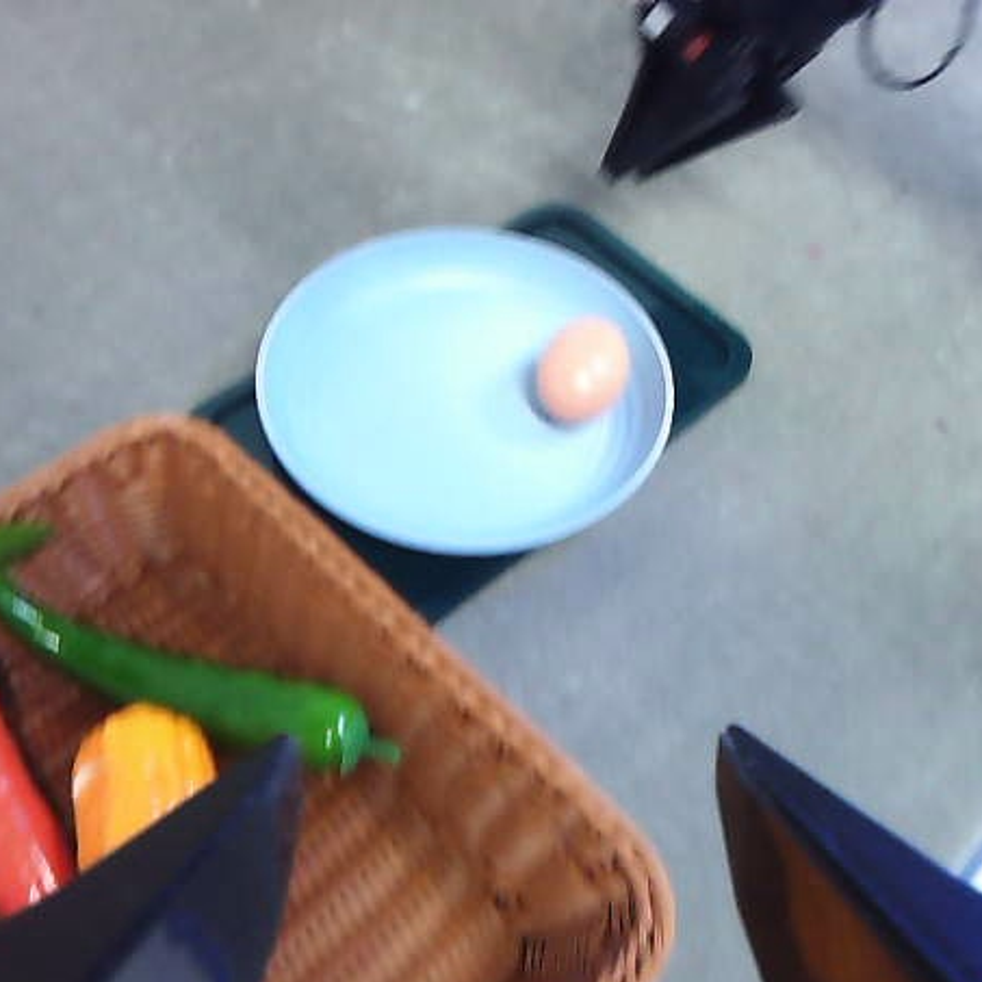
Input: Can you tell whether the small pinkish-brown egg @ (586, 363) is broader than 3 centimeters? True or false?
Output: True.
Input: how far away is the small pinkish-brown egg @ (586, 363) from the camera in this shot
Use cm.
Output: 48.4 centimeters.
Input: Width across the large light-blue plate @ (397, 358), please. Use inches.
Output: 7.9 inches.
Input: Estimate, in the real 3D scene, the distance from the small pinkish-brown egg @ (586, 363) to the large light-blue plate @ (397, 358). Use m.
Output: 0.102 meters.
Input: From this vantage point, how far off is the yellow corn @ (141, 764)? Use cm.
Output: 33.9 centimeters.
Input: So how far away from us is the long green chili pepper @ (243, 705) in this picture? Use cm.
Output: 36.9 centimeters.
